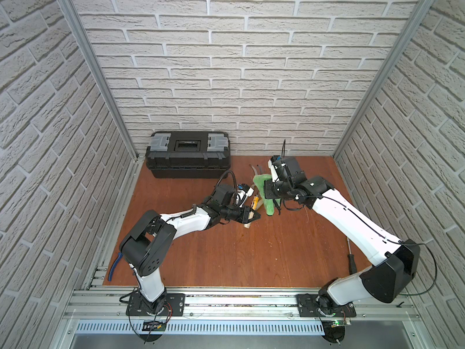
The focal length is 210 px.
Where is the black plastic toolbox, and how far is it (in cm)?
(169, 154), 99.6 cm
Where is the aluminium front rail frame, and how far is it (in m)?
(207, 311), 0.745 m
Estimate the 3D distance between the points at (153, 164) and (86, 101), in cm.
36.6
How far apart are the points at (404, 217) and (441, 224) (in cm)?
13.7
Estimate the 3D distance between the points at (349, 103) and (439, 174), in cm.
51.2
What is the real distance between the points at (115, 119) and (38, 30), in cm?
45.0
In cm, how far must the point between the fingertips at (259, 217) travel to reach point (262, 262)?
18.7
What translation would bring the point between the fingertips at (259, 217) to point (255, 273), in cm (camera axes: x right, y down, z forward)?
-1.7, 22.1, -1.1
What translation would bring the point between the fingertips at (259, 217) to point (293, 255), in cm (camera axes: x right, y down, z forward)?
15.1, 16.5, 3.4
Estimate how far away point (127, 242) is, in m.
0.495
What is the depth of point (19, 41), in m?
0.552
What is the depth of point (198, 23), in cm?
76.2
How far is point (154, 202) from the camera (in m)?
1.030
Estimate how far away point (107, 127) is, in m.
0.991
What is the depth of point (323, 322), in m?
0.722
